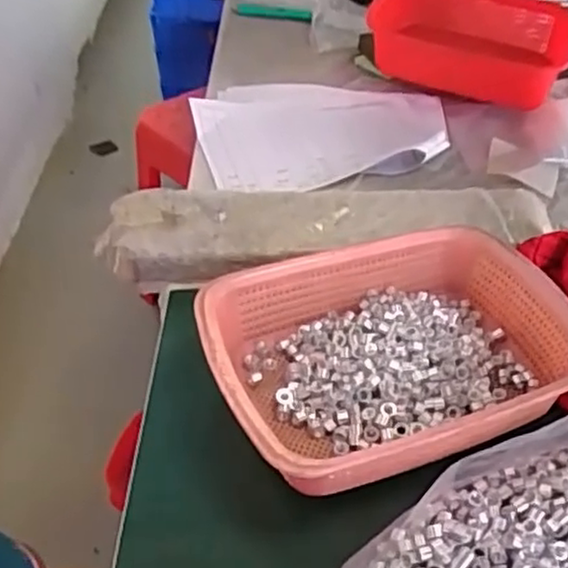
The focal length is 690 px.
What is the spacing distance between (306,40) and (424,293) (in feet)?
2.154

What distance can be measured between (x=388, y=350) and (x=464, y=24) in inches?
28.02

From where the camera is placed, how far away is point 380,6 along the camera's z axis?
3.551ft

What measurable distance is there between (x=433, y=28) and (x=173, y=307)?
67.7 cm

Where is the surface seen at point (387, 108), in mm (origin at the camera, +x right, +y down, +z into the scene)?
(143, -235, 957)

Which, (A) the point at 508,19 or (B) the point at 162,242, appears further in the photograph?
(A) the point at 508,19

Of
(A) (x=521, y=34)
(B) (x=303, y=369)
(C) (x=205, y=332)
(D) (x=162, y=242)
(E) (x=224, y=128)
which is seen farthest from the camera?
(A) (x=521, y=34)

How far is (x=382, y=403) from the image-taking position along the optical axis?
1.731ft

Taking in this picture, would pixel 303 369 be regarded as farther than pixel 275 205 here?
No

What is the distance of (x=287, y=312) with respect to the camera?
2.024 ft

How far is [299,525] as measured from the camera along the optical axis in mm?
509

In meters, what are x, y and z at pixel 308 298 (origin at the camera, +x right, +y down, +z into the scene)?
(0.023, 0.014, 0.620)

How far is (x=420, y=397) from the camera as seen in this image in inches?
21.30

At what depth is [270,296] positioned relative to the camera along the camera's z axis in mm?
602

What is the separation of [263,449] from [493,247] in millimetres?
309

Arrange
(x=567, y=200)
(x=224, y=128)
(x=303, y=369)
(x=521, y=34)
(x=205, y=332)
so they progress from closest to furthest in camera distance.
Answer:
1. (x=205, y=332)
2. (x=303, y=369)
3. (x=567, y=200)
4. (x=224, y=128)
5. (x=521, y=34)

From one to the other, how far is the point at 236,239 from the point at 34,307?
3.979 ft

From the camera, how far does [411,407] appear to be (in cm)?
53.4

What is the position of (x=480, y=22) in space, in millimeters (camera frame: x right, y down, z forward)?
(303, -396, 1074)

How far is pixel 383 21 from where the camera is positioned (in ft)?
3.582

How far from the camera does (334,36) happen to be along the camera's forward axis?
114.1cm

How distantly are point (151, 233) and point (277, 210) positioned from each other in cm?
13.0
